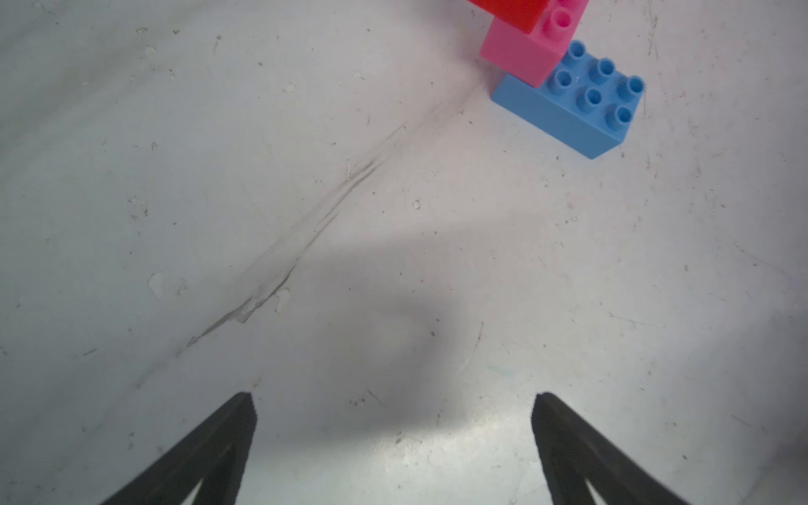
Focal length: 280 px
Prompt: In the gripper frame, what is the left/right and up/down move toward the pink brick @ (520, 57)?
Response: 2.1 inches to the right and 4.0 inches up.

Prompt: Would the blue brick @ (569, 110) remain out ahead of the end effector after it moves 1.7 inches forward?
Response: Yes.

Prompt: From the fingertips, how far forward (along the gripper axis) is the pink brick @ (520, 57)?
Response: Around 3.2 inches.

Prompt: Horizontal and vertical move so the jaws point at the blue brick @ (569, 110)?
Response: 3.2 inches to the right and 3.2 inches up.

